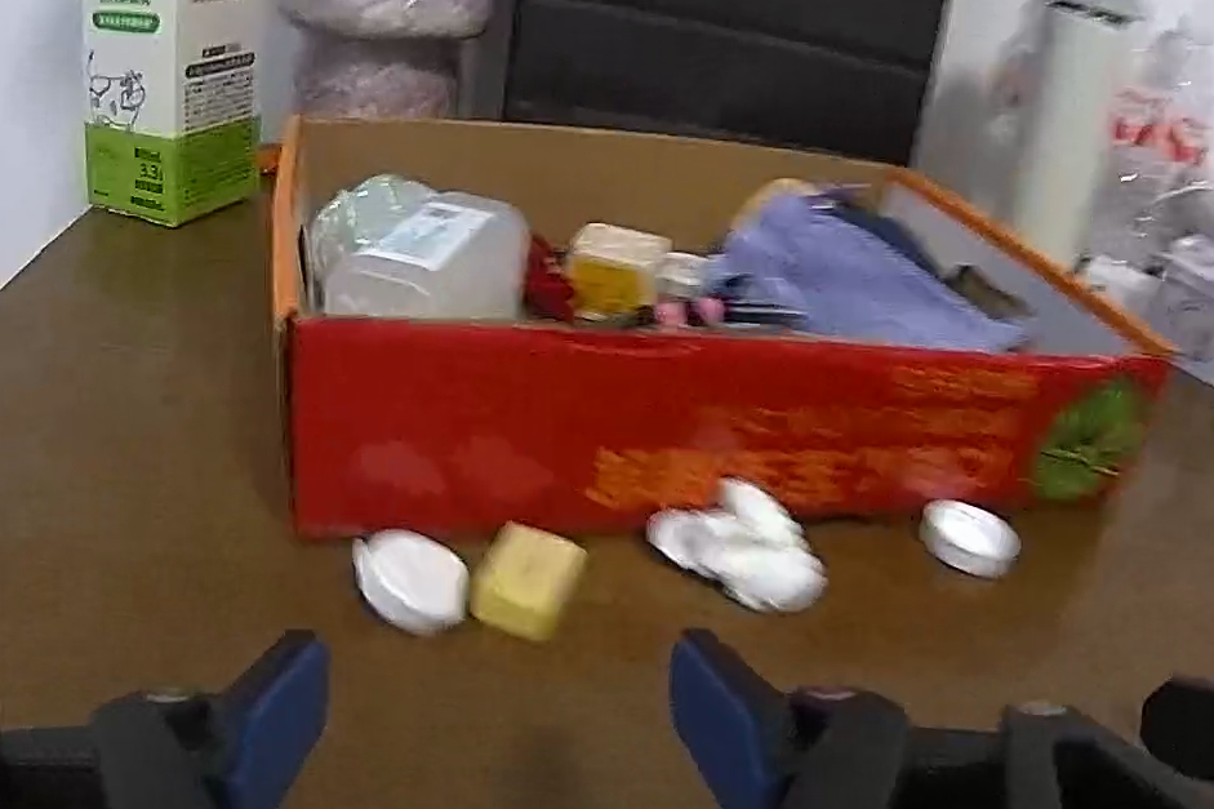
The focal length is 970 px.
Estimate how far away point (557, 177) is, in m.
0.459
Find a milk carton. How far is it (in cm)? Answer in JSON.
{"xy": [177, 14], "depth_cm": 41.9}
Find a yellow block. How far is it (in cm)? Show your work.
Location: (529, 581)
Endpoints: (478, 563), (569, 600)
Size in pixels = √((569 − 478)² + (600 − 563)²) = 98 px
True size ≈ 2.6 cm
Depth = focal length × true size / size in pixels = 970 × 2.6 / 98 = 25.7 cm
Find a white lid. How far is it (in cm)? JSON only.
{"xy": [410, 577], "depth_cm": 24.5}
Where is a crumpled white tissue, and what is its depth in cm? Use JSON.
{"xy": [738, 546], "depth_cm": 26.5}
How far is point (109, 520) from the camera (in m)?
0.269
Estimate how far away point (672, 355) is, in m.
0.256
